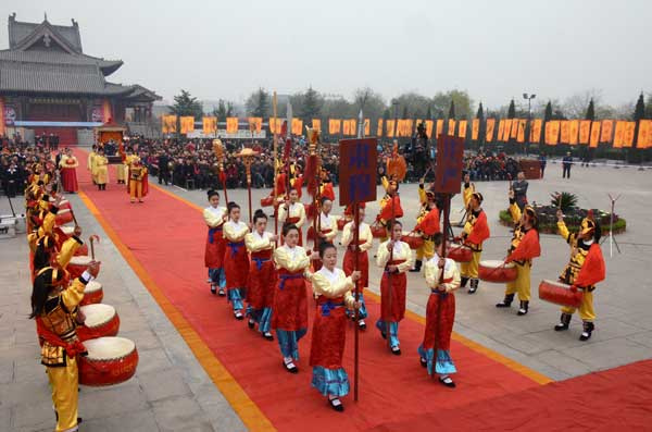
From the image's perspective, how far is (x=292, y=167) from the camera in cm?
1552

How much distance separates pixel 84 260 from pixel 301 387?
377 cm

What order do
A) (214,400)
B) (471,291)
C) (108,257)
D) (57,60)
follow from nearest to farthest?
(214,400)
(471,291)
(108,257)
(57,60)

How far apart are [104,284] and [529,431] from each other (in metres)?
7.02

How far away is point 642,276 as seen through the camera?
31.7 ft

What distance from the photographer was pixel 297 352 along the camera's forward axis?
587 cm

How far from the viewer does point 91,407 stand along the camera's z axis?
4977 millimetres

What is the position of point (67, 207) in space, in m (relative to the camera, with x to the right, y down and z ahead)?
(-5.01, -0.17, 9.93)

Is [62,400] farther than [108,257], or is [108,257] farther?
[108,257]

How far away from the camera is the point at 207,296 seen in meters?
8.30

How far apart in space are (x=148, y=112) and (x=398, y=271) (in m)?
53.0

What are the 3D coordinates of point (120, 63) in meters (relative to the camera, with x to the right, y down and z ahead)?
(-20.33, -15.02, 50.50)

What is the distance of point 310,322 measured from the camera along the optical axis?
720cm

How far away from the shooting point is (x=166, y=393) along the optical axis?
521 centimetres

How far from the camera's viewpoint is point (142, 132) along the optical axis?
1948 inches

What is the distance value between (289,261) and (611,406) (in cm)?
345

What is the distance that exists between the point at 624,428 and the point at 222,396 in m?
3.72

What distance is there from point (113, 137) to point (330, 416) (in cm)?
2262

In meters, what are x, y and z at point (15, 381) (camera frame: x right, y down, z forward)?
(-3.28, 1.75, 5.41)

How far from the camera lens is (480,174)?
28094mm

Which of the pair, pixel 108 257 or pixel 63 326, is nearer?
pixel 63 326

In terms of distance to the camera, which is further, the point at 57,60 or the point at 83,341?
the point at 57,60

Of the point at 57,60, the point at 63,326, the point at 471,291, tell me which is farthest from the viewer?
the point at 57,60
